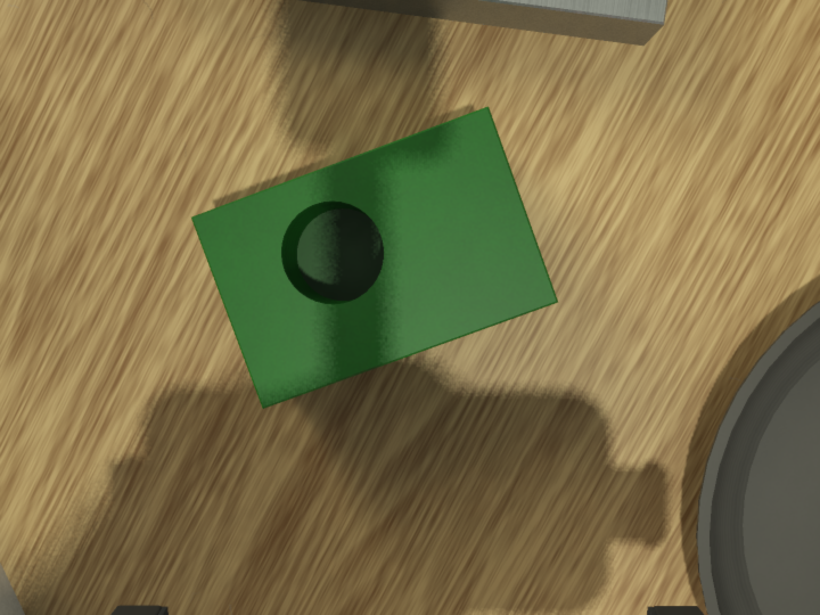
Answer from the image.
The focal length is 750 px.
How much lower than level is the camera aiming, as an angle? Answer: Approx. 87°
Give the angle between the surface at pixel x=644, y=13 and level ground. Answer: Approx. 1°
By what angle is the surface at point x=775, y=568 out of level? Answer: Approx. 0°
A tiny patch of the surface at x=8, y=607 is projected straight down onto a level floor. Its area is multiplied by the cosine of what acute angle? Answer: Approx. 90°
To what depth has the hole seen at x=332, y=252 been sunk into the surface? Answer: Approx. 0.02 m
